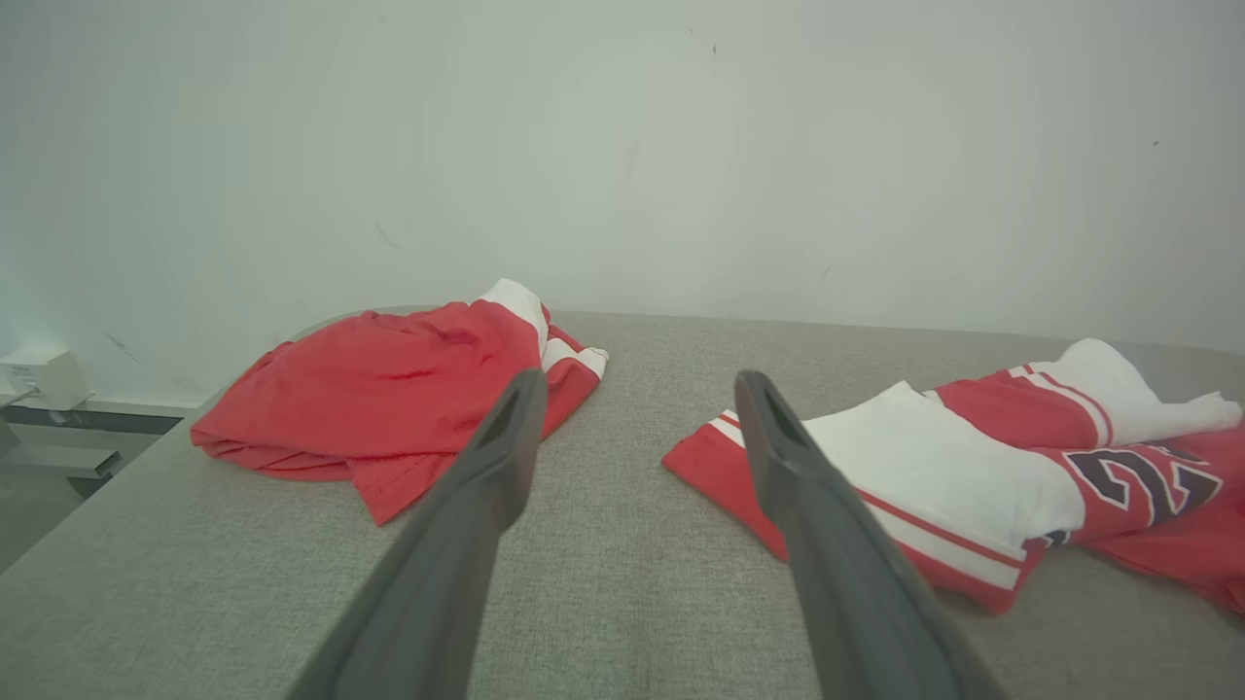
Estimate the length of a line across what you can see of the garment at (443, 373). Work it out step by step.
True size ≈ 19.7 cm
Endpoints: (260, 472), (549, 316)
Apparent size = sqrt((549 - 260)^2 + (472 - 316)^2) = 328 px
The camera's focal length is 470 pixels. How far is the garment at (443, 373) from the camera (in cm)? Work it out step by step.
Distance from the camera = focal length * true size / apparent size = 470 * 19.7 / 328 = 28.2 cm
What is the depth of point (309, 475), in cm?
26.4
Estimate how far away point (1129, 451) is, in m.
0.23
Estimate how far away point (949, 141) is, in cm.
55.6
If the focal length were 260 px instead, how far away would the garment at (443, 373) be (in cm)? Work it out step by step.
Distance from the camera = focal length * true size / apparent size = 260 * 19.7 / 328 = 15.6 cm
